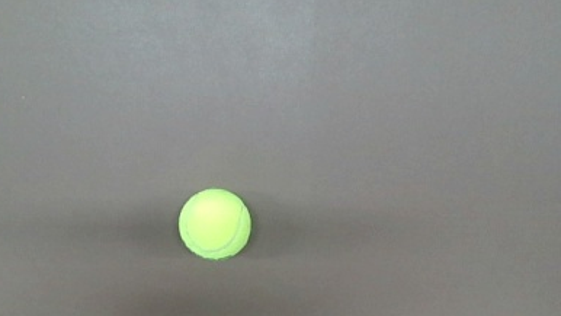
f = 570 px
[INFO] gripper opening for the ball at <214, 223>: 6.0 cm.
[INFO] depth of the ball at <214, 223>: 46.6 cm.
